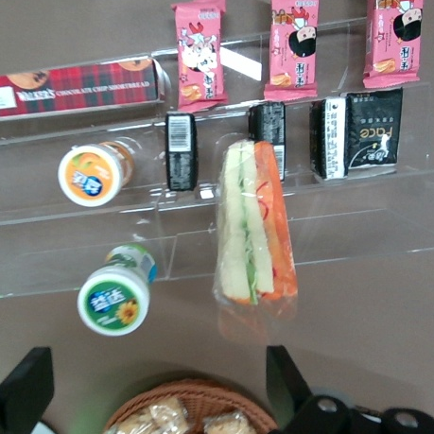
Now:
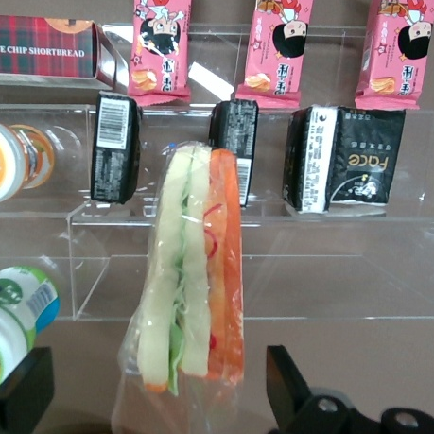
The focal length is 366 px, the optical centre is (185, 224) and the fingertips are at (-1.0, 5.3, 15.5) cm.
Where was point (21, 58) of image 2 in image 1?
[103, 94]
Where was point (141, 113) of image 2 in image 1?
[195, 121]
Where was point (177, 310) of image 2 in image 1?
[249, 254]
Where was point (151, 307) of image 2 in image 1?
[231, 254]
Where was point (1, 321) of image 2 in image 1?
[133, 277]
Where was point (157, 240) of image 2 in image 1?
[227, 212]
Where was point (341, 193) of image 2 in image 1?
[357, 160]
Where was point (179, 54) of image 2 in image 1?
[216, 68]
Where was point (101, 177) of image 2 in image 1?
[175, 173]
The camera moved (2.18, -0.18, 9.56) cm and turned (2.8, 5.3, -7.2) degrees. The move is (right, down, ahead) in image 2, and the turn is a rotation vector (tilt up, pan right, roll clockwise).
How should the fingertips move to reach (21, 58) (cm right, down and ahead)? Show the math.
In image 1: (103, 94)
Lens distortion: small
With the camera's turn undone = (103, 94) rotated by (-2.8, -5.3, 7.2) degrees = (85, 100)
Parallax in x = 85 − 21 = 64 px
Pixels from centre = 85 − 185 = -100 px
Depth = (focal length × move right − pixels from centre × move ahead) / parallax = (366 × 2.18 − (-100) × 9.56) / 64 = (797.88 − (-956)) / 64 = 1753.88 / 64 = 27.4 cm
Right of the camera ≈ -12.4 cm
Down from the camera ≈ -12.6 cm
From the fingertips = (right, down, depth) − fingertips = (-12.4, -12.6, 27.4) − (-1.0, 5.3, 15.5) = (-11.4, -17.9, 11.9) cm
Between the fingers? no
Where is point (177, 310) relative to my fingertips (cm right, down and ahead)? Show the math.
In image 1: (249, 254)
Lens distortion: small
With the camera's turn undone = (249, 254) rotated by (-2.8, -5.3, 7.2) degrees = (210, 277)
Parallax in x = 210 − 177 = 33 px
Pixels from centre = 210 − 185 = 25 px
Depth = (focal length × move right − pixels from centre × move ahead) / parallax = (366 × 2.18 − 25 × 9.56) / 33 = (797.88 − 239) / 33 = 558.88 / 33 = 16.9 cm
Right of the camera = (x − centre x) × depth / focal length = (177 − 185) × 16.9 / 366 = -0.4 cm
Down from the camera = (y − centre y) × depth / focal length = (310 − 224) × 16.9 / 366 = 4.0 cm
From the fingertips = (right, down, depth) − fingertips = (-0.4, 4.0, 16.9) − (-1.0, 5.3, 15.5) = (0.6, -1.3, 1.4) cm
Between the fingers? no
